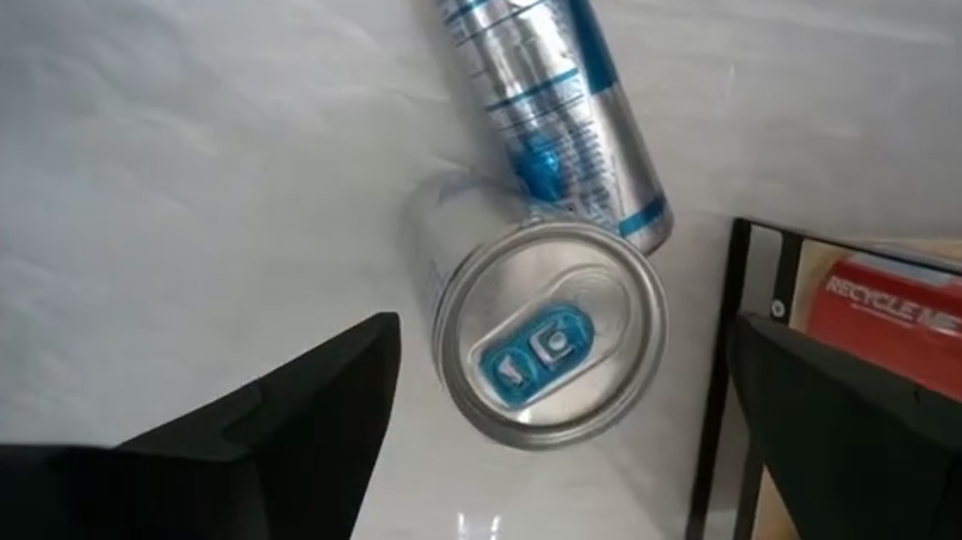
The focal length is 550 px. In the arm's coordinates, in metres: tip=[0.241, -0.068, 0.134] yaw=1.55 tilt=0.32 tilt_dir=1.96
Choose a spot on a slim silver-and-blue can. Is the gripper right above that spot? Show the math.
Slim silver-and-blue can: at (546, 333)
Spot straight below the gripper: (537, 311)
Gap right in the image ≈ 0.002 m
Gap up in the image ≈ -0.005 m
Image right, in the arm's axes = (cos(yaw), sin(yaw)) = (cos(1.55), sin(1.55)) = (0.021, 1.000)
Image up, in the arm's axes = (-sin(yaw), cos(yaw)) = (-1.000, 0.021)
Move = gap right * image right + gap up * image up = 0.002 * (0.021, 1.000) + (-0.005) * (-1.000, 0.021) = (0.005, 0.002) m
Target = tip + move = (0.241, -0.068) + (0.005, 0.002) = (0.246, -0.066) m
Length of the move = sqrt(0.005^2 + 0.002^2) = 0.005 m
Lined up (within 0.02 m)? 0.005 < 0.02, so yes
